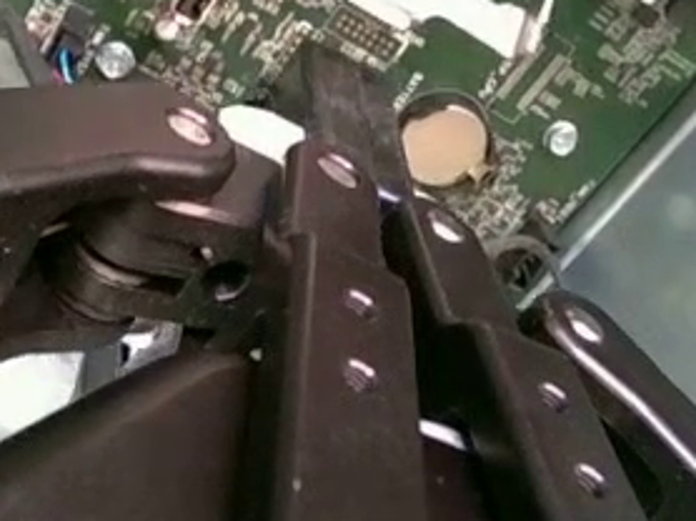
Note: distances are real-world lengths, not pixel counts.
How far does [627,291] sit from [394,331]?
137mm

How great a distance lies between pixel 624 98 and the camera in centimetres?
22.6

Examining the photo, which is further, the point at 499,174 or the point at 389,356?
the point at 499,174

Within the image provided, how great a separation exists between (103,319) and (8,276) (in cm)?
1.5

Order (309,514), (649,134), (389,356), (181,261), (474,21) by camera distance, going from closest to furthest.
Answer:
(309,514) < (389,356) < (181,261) < (474,21) < (649,134)

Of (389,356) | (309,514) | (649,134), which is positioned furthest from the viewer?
(649,134)

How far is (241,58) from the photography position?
0.21 meters

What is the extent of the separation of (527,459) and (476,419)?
0.034 feet

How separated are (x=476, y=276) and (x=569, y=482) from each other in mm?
40

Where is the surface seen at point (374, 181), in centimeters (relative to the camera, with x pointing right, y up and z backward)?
(0.3, 1.0, -13.0)

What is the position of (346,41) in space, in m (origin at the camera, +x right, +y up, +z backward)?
(0.000, 0.047, -0.211)

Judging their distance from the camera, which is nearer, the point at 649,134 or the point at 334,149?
the point at 334,149

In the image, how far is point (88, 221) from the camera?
4.17 inches

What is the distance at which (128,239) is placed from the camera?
0.353 ft

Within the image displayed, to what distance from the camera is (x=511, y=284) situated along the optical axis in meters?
0.24

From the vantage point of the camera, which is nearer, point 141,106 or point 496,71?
point 141,106

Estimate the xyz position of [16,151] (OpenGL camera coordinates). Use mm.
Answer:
(-31, 10, -90)

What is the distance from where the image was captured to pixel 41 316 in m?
0.11

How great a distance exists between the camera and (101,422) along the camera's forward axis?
7.4 centimetres

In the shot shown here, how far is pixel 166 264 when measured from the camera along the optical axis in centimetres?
11.0

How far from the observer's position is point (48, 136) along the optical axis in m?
0.10

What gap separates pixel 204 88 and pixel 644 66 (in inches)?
3.80

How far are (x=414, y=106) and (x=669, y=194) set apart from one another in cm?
5.8
